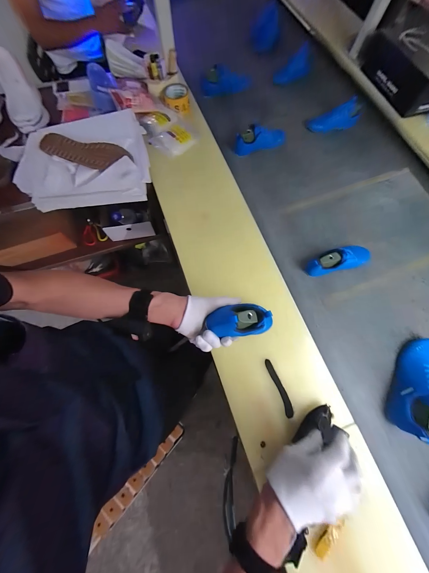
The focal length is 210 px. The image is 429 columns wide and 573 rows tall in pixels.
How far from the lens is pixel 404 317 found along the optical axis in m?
0.613

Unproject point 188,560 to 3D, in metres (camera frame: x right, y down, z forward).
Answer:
(-0.120, 1.255, 0.942)

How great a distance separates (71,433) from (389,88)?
4.993ft

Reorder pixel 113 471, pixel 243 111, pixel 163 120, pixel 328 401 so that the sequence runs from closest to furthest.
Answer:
pixel 113 471 < pixel 328 401 < pixel 163 120 < pixel 243 111

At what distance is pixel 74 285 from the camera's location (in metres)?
0.362

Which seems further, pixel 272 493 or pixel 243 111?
pixel 243 111

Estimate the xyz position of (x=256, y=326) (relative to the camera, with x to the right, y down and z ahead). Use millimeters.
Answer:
(84, 79, 411)

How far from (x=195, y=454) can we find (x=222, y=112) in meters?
1.704

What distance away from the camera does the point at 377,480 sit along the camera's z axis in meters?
0.433

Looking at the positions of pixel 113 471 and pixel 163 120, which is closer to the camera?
pixel 113 471

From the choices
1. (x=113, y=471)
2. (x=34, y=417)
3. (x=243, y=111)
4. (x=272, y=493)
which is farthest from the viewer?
(x=243, y=111)

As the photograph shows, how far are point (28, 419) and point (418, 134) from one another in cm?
145.0

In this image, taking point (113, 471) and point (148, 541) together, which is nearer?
point (113, 471)

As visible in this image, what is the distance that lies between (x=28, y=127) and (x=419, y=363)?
1.418 m

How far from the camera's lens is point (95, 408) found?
32.7 cm

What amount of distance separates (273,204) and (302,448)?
2.342 ft

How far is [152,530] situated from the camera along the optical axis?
0.981 meters

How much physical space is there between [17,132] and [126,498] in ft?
3.918

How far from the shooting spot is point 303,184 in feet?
2.555

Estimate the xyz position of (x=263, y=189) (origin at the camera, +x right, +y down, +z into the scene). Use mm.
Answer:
(181, -362, 764)

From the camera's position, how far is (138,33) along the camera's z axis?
3.038ft

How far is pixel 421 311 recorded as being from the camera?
62.2 cm

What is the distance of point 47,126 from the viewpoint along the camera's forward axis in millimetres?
711
